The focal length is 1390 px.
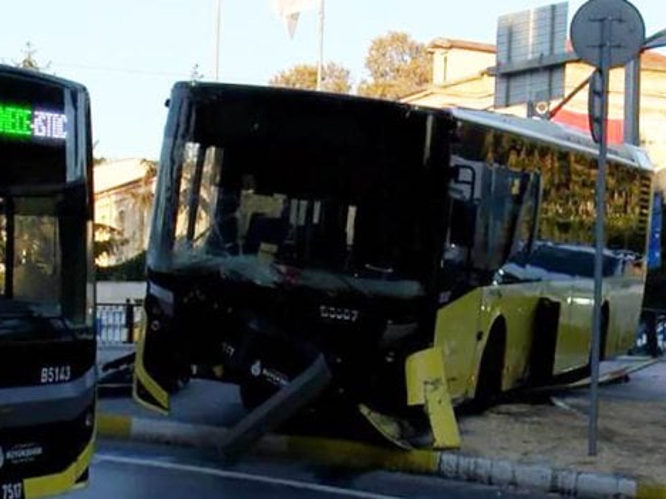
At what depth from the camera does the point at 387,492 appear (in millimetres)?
10523

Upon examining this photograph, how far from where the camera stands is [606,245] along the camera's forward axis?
18.3 meters

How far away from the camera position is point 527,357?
15.5 metres

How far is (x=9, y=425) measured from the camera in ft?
24.9

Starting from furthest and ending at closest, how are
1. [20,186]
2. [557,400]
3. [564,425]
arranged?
[557,400], [564,425], [20,186]

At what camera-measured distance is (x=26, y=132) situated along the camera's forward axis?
771cm

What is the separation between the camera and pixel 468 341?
44.0ft

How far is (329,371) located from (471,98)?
151 feet

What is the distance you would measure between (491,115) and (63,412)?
7.15 meters

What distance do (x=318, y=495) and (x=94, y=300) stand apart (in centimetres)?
278

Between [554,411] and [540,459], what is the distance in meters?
3.95

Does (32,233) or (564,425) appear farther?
(564,425)

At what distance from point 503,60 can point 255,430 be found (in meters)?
18.1

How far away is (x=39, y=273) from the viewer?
788cm

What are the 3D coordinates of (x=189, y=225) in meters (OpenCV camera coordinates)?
(-1.22, -0.21, 11.96)

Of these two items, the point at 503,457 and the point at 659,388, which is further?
the point at 659,388

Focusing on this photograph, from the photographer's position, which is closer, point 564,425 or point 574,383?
point 564,425

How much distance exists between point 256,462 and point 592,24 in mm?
4655

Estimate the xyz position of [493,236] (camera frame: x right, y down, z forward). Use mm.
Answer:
(1564, -125, 13546)

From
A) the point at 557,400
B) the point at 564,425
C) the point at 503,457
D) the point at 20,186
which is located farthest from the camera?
the point at 557,400

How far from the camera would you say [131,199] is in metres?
57.1

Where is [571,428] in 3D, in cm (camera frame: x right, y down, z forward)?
(236, 178, 1369)

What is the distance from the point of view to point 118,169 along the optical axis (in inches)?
2651
